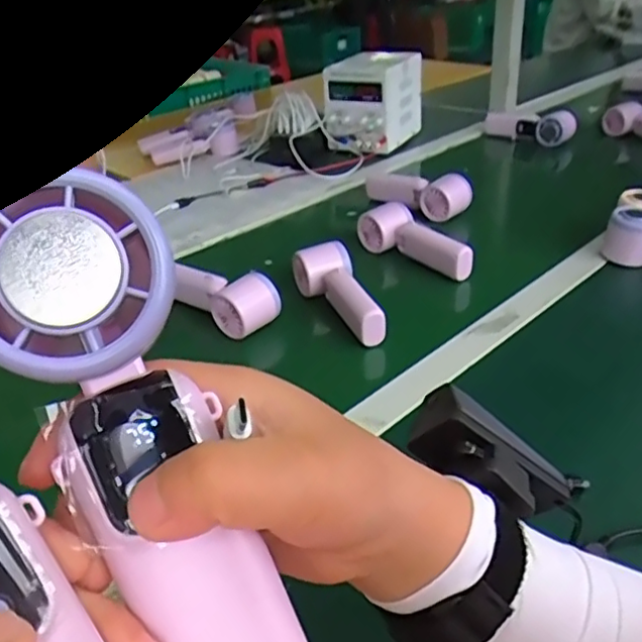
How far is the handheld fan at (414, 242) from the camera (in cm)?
80.8
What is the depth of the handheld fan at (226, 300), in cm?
70.8
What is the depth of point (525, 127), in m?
1.281
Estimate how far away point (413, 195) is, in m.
0.940
